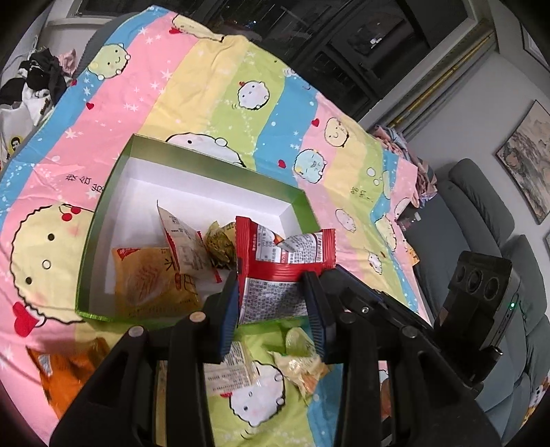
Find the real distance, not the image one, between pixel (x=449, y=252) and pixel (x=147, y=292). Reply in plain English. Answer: About 110.1 centimeters apart.
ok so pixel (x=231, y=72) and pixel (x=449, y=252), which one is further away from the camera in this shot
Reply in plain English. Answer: Pixel (x=449, y=252) is further.
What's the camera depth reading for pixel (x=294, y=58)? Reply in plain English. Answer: It's roughly 88.2 centimeters from the lens.
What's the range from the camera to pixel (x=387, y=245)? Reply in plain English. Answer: I'd say 67.0 centimeters.
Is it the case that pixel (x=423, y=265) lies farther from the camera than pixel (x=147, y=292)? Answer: Yep
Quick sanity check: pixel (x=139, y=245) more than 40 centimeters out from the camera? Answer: Nope
